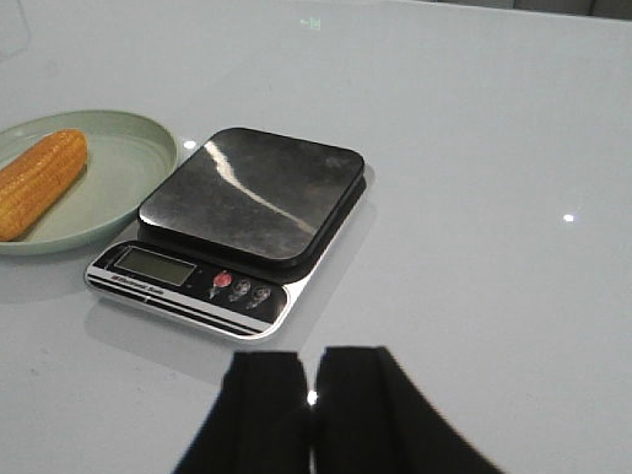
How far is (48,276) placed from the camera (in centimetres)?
44.5

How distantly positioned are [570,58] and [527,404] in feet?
1.591

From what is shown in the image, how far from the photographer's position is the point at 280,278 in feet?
1.308

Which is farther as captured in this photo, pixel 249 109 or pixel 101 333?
pixel 249 109

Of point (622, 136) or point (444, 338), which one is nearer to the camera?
point (444, 338)

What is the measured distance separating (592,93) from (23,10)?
782 mm

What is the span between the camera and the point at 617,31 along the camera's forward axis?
751 millimetres

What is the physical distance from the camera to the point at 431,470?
7.7 centimetres

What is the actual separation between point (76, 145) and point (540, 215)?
388 mm

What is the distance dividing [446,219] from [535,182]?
0.095 metres

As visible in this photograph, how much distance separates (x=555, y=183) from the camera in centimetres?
51.6

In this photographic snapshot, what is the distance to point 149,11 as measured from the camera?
0.862m

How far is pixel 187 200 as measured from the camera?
44.5 centimetres

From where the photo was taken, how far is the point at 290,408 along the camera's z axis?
9.5cm

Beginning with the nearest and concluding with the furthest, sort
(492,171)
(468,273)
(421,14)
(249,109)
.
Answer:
(468,273) → (492,171) → (249,109) → (421,14)

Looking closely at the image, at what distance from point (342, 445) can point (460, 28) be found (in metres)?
0.769

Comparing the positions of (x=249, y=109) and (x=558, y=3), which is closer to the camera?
(x=249, y=109)

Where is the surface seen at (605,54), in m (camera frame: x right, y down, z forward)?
(0.328, -0.207, 0.701)

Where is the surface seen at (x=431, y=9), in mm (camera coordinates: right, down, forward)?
(157, -311, 832)

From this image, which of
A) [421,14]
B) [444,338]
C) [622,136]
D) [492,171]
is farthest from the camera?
[421,14]

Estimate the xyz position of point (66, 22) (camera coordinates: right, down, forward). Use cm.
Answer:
(-35.0, -30.0, 84.0)

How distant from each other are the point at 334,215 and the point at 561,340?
0.553 ft

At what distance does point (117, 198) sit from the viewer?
0.502 meters
